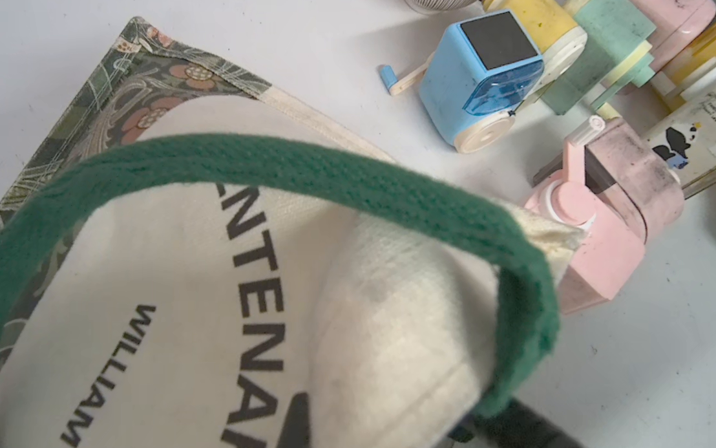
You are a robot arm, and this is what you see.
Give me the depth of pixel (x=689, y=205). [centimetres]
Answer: 47.0
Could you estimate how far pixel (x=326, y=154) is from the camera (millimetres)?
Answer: 89
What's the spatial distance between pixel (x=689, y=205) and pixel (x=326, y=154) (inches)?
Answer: 19.3
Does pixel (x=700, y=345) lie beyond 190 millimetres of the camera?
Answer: yes
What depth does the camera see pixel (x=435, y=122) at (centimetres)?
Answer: 39.5
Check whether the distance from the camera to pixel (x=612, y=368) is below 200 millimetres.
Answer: no
